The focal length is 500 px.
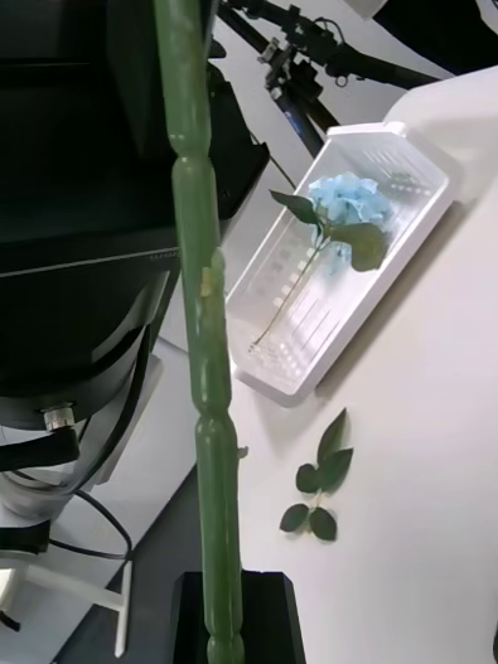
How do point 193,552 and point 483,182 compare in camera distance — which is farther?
point 193,552

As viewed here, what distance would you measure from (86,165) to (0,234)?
23 millimetres

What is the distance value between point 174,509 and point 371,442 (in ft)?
8.570

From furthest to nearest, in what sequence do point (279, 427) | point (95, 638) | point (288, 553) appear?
point (95, 638) → point (279, 427) → point (288, 553)

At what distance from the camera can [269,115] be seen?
87.43 inches

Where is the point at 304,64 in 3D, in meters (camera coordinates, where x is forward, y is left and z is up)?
(1.134, -0.125, 0.606)

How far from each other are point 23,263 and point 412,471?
437 mm

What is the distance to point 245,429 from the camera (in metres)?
0.812

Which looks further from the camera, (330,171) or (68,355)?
(330,171)

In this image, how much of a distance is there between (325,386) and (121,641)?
8.633 ft

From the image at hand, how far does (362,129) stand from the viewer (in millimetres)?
663

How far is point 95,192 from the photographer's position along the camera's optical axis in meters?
0.101

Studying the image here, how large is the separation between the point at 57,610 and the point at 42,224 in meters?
3.641

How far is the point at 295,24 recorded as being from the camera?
3.218ft

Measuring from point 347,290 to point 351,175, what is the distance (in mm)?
169

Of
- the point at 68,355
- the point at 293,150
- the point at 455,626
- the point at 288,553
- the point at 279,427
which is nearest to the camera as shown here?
the point at 68,355

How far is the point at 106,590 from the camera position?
280.9cm

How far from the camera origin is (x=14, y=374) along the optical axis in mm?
144

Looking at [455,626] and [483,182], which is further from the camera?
[483,182]

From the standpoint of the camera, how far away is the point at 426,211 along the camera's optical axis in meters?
0.590

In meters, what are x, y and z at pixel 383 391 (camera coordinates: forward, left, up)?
(0.558, -0.150, -0.066)

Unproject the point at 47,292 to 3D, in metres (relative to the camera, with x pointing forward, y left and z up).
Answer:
(0.113, 0.047, 0.009)

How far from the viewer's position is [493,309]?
0.479 metres
